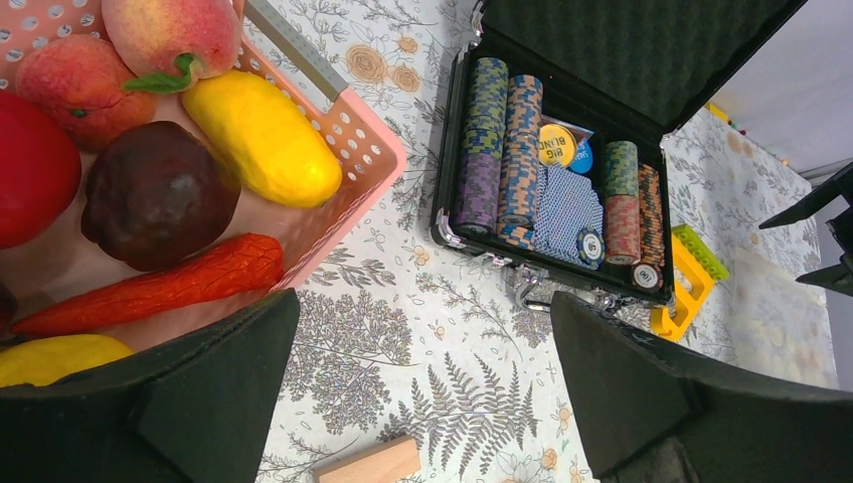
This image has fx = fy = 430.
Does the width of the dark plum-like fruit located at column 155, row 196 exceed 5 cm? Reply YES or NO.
YES
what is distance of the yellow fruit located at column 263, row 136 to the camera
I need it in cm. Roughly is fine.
About 28 cm
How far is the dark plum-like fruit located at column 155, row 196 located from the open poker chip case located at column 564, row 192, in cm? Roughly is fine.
About 36 cm
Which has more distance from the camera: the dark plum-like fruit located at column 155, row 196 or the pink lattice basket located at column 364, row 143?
The pink lattice basket
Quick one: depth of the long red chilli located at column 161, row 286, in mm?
About 257 mm
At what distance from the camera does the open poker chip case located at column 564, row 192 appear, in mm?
About 443 mm
